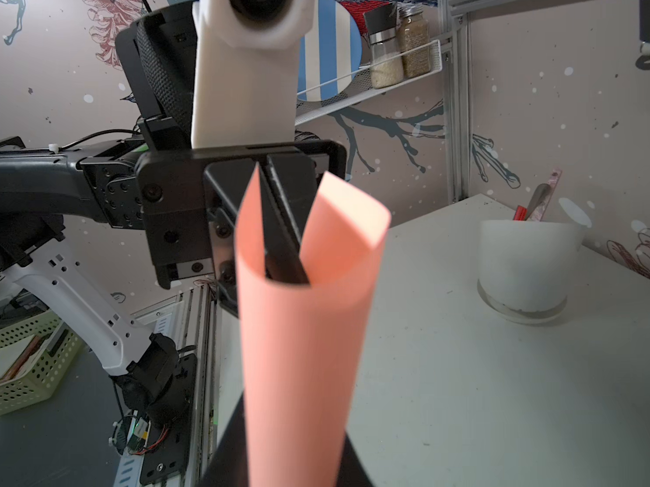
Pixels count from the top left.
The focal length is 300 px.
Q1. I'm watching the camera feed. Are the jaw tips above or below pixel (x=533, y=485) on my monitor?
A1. Above.

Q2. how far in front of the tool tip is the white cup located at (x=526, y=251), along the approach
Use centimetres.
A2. About 27.5 centimetres.

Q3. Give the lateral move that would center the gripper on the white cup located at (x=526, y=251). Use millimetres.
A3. Right by 323 millimetres.

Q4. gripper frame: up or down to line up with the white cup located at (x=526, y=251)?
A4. Down.

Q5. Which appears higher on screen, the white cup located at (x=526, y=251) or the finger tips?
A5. The white cup located at (x=526, y=251).

